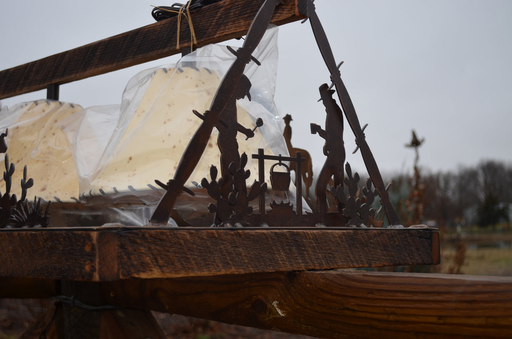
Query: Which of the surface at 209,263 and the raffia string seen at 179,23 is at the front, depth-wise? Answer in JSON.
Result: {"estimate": "surface at 209,263"}
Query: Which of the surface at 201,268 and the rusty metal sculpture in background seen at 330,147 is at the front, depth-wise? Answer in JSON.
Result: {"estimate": "surface at 201,268"}
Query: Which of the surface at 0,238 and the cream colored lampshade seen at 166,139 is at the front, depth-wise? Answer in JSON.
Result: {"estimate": "surface at 0,238"}
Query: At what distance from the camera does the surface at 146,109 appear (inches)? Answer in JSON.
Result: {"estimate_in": 40.7}
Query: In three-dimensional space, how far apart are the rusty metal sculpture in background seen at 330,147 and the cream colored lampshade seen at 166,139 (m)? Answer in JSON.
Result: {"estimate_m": 0.225}
